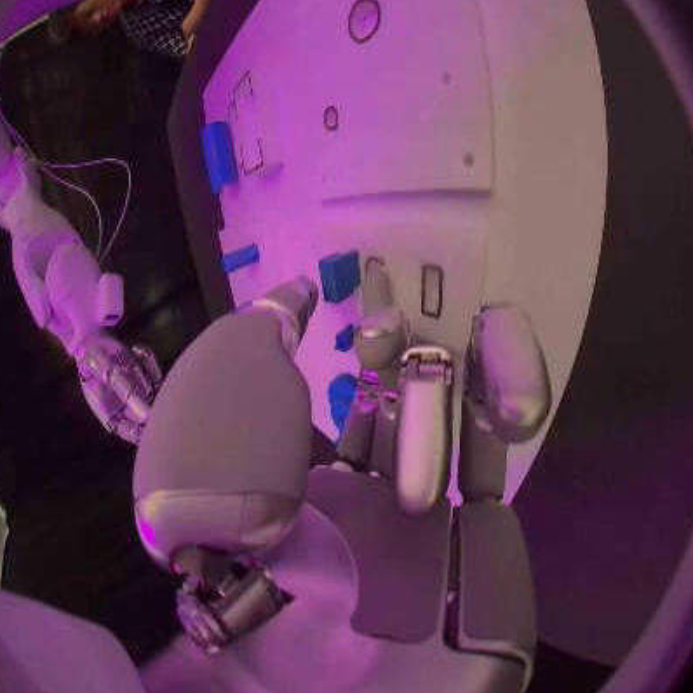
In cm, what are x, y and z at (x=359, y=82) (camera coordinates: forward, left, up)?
(9.5, -1.0, 11.2)

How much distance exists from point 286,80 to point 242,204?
131mm

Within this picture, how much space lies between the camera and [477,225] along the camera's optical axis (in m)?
0.096

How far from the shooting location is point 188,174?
1.115 ft

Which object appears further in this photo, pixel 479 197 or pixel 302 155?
pixel 302 155

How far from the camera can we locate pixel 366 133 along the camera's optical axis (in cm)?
10.7

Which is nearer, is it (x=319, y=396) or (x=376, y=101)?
(x=376, y=101)

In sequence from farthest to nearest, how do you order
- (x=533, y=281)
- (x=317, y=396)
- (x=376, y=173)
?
(x=317, y=396) → (x=376, y=173) → (x=533, y=281)

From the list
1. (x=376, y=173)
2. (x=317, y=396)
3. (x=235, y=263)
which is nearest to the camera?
(x=376, y=173)

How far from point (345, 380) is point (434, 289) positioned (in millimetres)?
111

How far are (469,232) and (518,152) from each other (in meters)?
0.038

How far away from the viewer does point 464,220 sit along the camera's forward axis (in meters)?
0.099

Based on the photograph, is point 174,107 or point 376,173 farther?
point 174,107

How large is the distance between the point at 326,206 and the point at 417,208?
67mm

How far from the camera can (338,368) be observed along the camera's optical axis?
0.721 feet

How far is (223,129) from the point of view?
0.606 ft

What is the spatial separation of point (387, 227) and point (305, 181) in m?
0.072

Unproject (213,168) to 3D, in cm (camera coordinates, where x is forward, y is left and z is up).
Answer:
(19.5, 13.8, 15.1)

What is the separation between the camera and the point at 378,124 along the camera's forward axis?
0.100 meters

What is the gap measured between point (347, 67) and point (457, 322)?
12.8 centimetres

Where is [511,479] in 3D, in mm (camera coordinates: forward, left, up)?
(129, -111, -72)

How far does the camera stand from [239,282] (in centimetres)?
28.8

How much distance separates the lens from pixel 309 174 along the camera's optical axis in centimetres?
14.7
